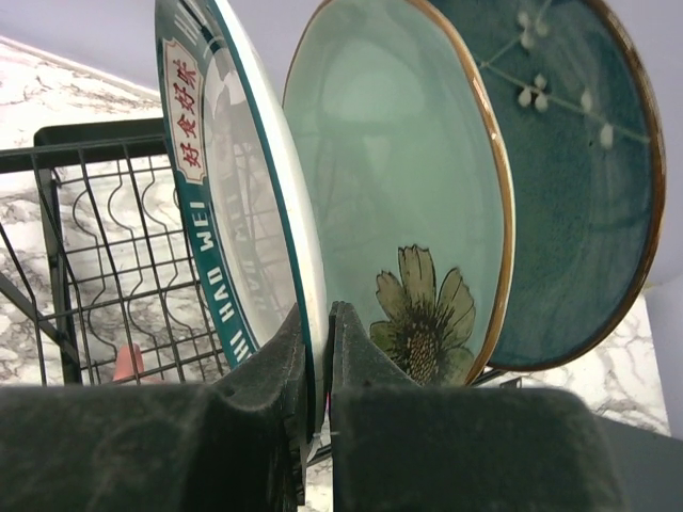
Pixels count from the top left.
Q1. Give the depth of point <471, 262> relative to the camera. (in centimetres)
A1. approx. 15 cm

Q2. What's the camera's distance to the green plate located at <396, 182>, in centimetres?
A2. approx. 19 cm

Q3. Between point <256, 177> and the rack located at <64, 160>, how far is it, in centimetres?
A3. approx. 14 cm

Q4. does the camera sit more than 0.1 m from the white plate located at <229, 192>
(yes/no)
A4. yes

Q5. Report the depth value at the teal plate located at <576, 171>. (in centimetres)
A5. approx. 17 cm

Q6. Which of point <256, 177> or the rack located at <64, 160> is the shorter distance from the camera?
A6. point <256, 177>

